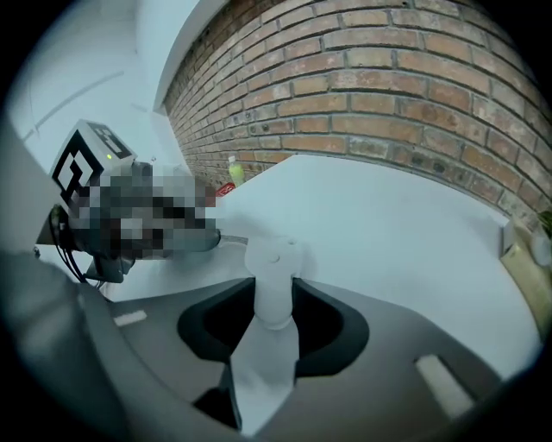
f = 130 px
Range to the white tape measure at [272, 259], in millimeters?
109 mm
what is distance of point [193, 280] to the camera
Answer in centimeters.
13.5 cm
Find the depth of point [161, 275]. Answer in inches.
5.6 in
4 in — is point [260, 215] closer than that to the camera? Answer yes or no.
no
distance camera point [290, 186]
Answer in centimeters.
26.5 cm
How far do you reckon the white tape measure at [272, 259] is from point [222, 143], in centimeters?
80.1 cm
